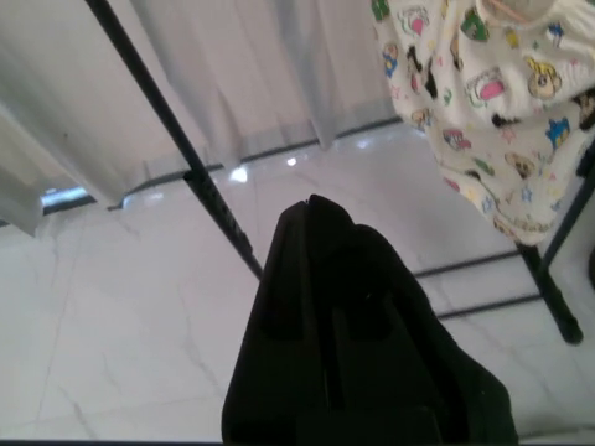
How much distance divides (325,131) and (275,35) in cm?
41.3

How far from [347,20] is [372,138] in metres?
0.456

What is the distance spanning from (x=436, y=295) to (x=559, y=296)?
310 mm

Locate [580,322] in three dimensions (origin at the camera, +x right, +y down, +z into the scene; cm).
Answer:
(74.5, 26.4, 109.2)

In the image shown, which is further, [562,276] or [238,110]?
[238,110]

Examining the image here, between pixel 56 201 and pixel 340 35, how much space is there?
137.2cm

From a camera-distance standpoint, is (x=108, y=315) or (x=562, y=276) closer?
(x=562, y=276)

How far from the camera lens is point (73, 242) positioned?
5.384ft

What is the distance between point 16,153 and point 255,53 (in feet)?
3.339

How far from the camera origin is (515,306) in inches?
45.23

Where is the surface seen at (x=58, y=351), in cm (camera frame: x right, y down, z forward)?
(-84.5, 45.6, 136.9)

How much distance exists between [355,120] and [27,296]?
147.6cm

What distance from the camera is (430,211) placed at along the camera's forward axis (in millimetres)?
1378

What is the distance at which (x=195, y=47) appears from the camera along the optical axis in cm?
128.0

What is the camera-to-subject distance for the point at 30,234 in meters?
1.661

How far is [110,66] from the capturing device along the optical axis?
1275 mm

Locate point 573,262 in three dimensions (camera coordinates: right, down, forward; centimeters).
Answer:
(78.3, 11.2, 118.0)

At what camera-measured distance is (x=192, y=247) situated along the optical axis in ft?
4.945

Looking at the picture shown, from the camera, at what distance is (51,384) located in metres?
1.306

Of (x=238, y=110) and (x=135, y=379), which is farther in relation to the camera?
(x=238, y=110)

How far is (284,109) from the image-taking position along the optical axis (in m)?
1.541
